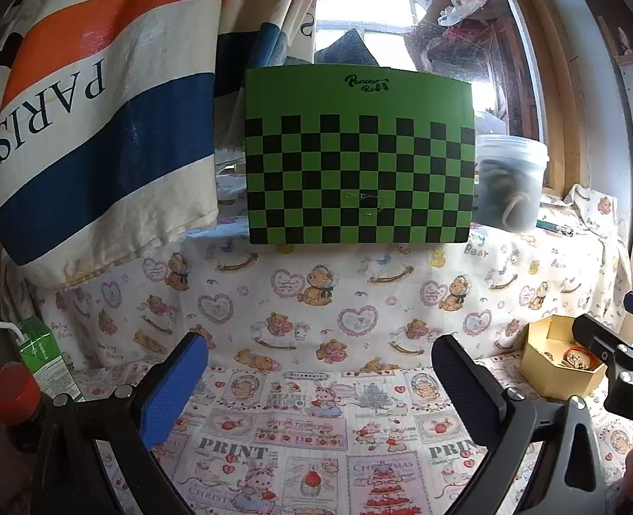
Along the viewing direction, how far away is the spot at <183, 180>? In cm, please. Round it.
16cm
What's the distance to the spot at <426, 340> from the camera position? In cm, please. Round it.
24cm
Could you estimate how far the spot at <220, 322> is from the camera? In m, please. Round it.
0.24m
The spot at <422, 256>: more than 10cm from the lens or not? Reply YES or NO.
YES
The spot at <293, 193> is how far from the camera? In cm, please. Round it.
18cm
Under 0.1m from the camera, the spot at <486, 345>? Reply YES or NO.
NO
